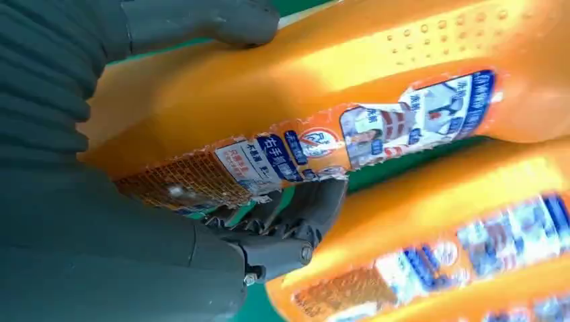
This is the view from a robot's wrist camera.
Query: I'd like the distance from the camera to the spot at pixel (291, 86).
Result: About 104 mm
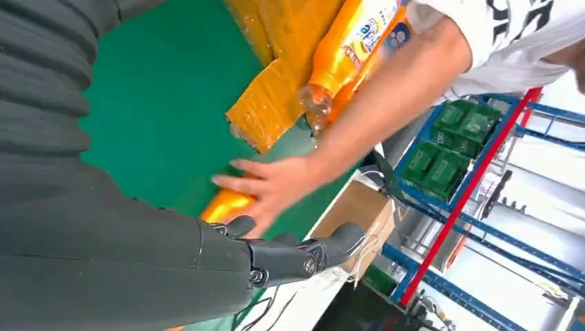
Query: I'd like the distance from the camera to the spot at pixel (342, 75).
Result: About 471 mm
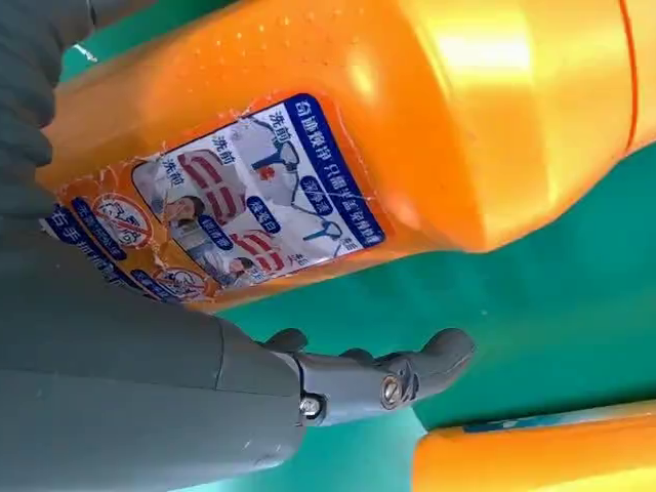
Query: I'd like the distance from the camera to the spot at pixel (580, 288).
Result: About 191 mm
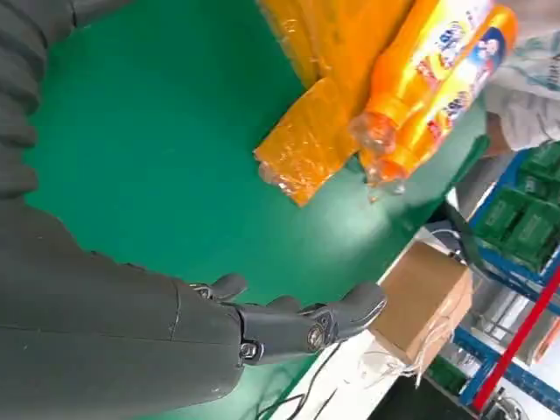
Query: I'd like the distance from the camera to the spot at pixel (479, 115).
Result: About 719 mm
